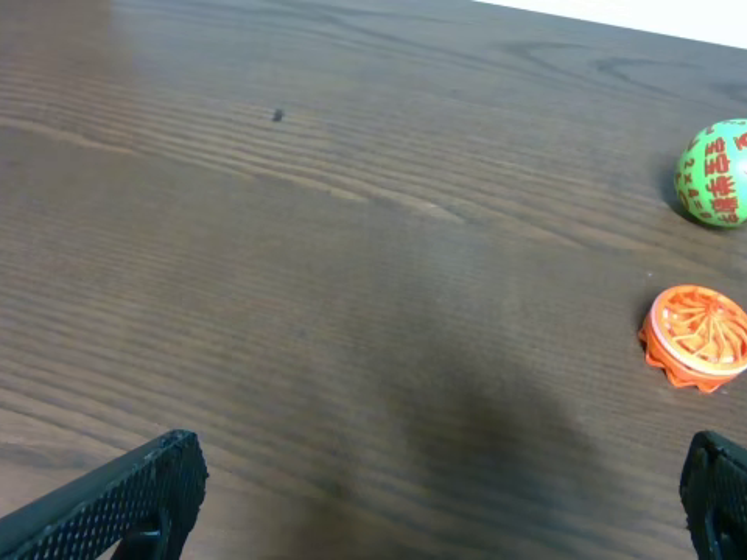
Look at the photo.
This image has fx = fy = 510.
How far must the arm move sideways so the gripper is aligned with the green ball?
A: 17.1 cm to the left
B: 17.1 cm to the right
Answer: B: 17.1 cm to the right
need to line the fingers up with the toy at <699, 335>, which way, left or right?
A: left
B: right
Answer: B: right
